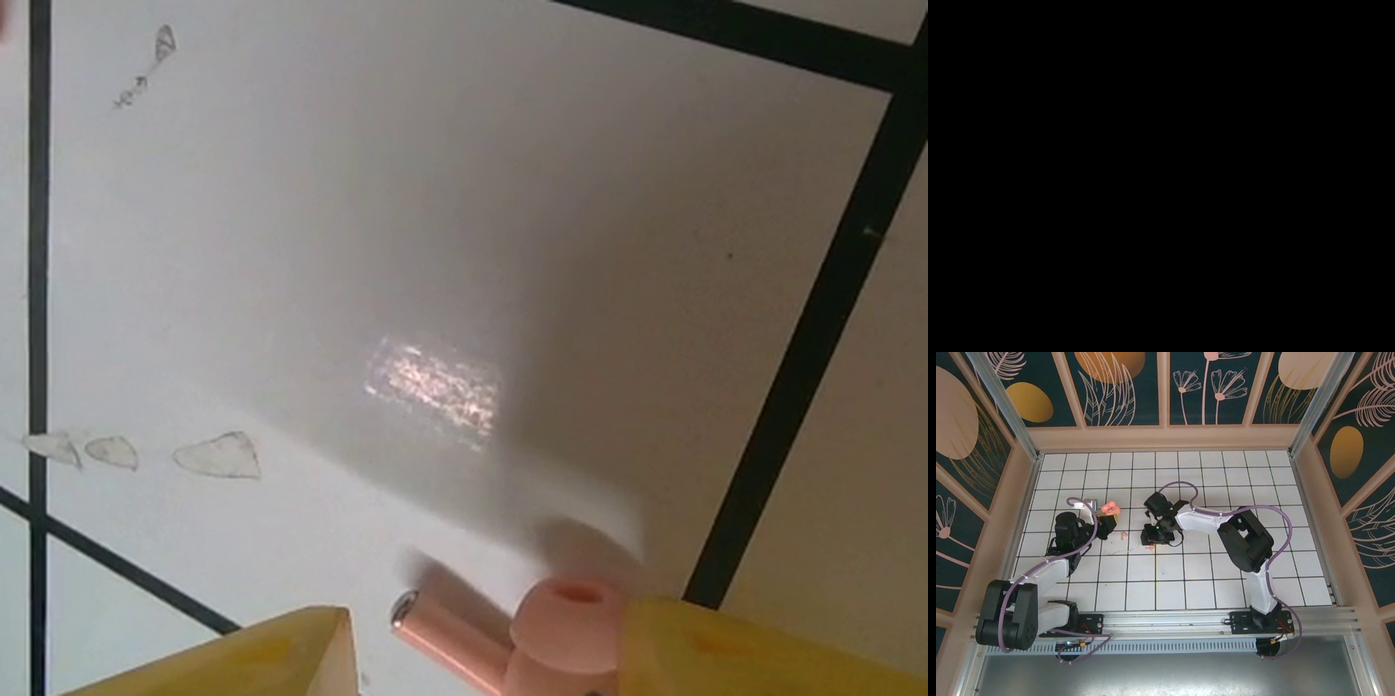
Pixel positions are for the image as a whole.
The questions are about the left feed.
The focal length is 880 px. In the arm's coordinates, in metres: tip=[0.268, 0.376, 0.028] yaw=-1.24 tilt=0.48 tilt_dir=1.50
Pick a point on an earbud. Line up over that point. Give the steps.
Earbud: pixel (553, 683)
Going straight down, the gripper lands at: (521, 600)
Gap right in the picture ≈ 0.006 m
Gap up in the picture ≈ -0.007 m
Picture right, in the arm's axes = (cos(yaw), sin(yaw)) = (cos(-1.24), sin(-1.24)) = (0.325, -0.946)
Picture up, in the arm's axes = (-sin(yaw), cos(yaw)) = (0.946, 0.325)
Move = gap right × picture right + gap up × picture up = 0.006 × (0.325, -0.946) + (-0.007) × (0.946, 0.325) = (-0.005, -0.008) m
Goal = tip + move = (0.268, 0.376) + (-0.005, -0.008) = (0.263, 0.368) m
Distance to move = √((-0.005)² + (-0.008)²) = 0.009 m
Lined up already (within 0.02 m)? 0.009 < 0.02, so yes
